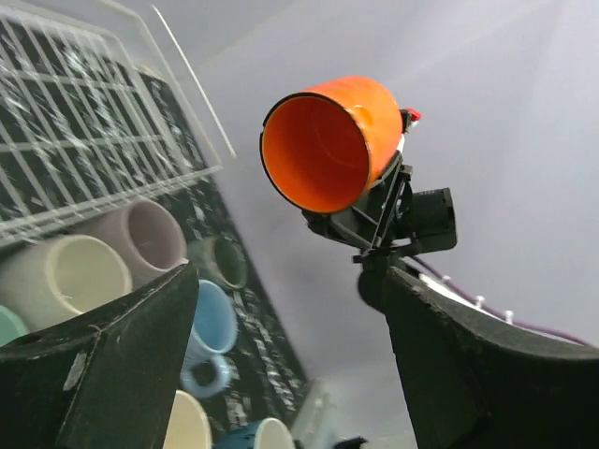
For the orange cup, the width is 11 cm.
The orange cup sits 30 cm from the camera.
